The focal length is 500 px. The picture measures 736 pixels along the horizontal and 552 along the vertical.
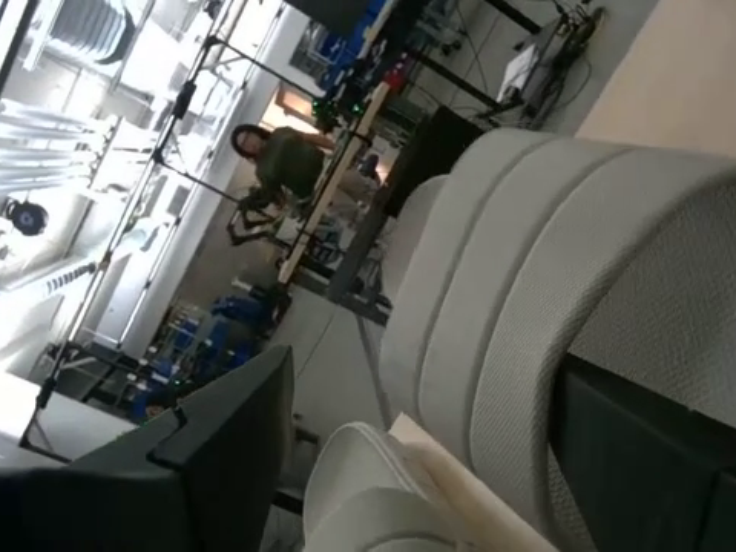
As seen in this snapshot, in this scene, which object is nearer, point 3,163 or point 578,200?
point 578,200

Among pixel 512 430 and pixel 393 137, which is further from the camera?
pixel 393 137

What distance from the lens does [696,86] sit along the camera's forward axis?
203 mm

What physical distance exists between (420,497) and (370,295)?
113.47 inches

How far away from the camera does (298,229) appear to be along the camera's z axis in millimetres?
2751

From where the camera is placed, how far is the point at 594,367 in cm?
9.2

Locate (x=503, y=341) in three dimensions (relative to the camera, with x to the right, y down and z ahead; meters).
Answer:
(0.027, 0.013, 0.100)

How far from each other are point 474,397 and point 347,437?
193 mm

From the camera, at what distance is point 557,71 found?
2.482m

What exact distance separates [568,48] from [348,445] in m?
2.666

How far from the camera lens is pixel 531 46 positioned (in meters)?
2.722

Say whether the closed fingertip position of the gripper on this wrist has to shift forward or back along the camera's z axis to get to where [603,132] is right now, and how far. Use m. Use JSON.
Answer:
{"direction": "forward", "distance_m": 0.142}

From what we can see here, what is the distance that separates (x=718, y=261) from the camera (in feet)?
0.355

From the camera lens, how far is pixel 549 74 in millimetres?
2508

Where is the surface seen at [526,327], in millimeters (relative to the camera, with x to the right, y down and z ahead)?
(31, 10, 96)

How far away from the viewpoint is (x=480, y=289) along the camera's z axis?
10.8 cm

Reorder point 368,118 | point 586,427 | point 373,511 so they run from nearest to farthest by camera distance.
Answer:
point 586,427 → point 373,511 → point 368,118

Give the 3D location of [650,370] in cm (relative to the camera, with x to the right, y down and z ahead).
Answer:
(6.6, 2.2, 11.4)

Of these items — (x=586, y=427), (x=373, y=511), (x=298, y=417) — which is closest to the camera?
(x=586, y=427)

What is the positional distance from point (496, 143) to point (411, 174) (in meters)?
2.268

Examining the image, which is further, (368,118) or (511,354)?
(368,118)

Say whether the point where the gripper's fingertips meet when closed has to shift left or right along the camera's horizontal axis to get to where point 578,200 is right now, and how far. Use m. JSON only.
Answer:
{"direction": "right", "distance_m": 0.031}

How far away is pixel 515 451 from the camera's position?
9.8 cm

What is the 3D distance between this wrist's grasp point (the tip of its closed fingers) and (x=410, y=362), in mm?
19

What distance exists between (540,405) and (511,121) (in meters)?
2.814

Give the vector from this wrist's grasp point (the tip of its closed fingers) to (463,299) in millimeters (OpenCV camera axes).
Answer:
(11, -15, 3)
